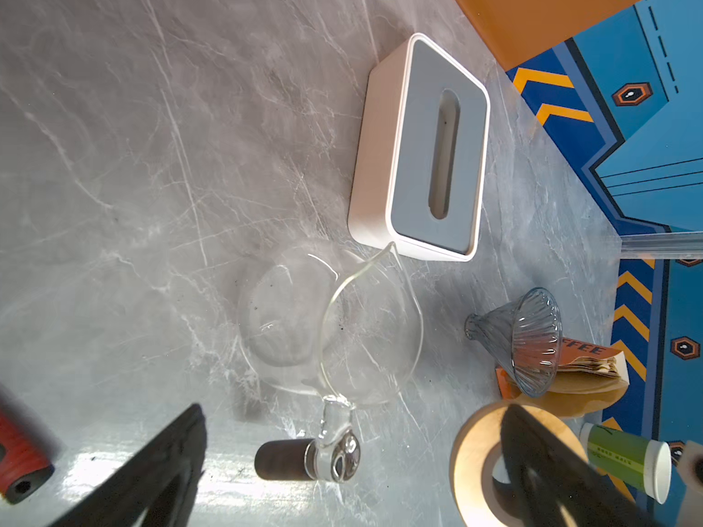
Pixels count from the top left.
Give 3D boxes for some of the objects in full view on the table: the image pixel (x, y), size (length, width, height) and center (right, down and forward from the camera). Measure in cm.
1. white tissue box: [418, 178], [18.1, 12.5, 6.1], [6.8, -9.5, 30.7] cm

